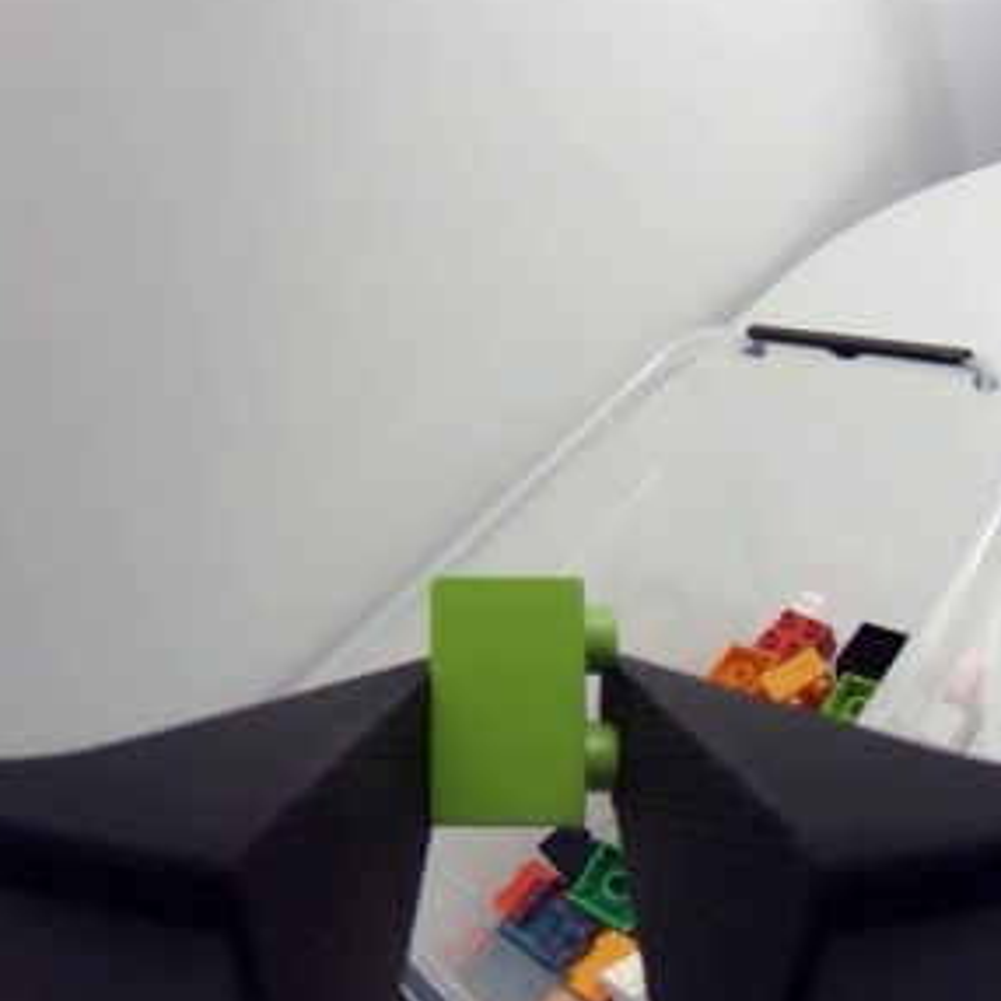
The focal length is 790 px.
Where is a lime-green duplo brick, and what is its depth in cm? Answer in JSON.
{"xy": [498, 649], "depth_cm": 9.5}
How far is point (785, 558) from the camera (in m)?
0.406
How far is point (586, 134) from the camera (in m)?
0.607
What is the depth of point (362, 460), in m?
0.570
